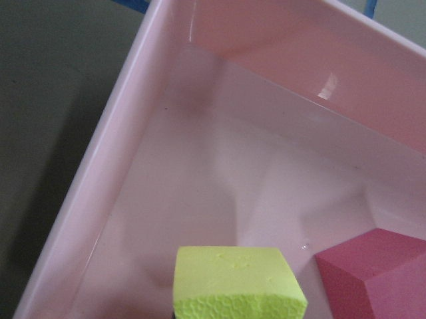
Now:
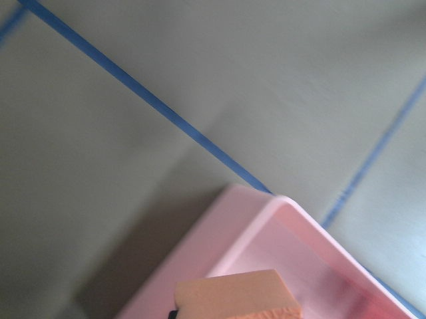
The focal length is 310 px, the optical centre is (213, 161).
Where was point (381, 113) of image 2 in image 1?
out of view
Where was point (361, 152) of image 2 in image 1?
out of view
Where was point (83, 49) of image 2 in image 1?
out of view
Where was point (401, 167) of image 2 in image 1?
out of view
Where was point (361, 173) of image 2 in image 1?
out of view
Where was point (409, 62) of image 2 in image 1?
out of view
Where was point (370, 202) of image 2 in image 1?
out of view
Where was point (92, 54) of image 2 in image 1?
out of view
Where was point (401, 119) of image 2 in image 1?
out of view
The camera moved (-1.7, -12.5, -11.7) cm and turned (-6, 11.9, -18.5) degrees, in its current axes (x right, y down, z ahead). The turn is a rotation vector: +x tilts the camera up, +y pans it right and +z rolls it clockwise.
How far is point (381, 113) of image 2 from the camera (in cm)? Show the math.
In image 1: out of view, so can't triangulate
Depth by eye ≈ 42.4 cm
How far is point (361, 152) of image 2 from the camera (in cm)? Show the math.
In image 1: out of view, so can't triangulate
Depth by eye ≈ 42.3 cm
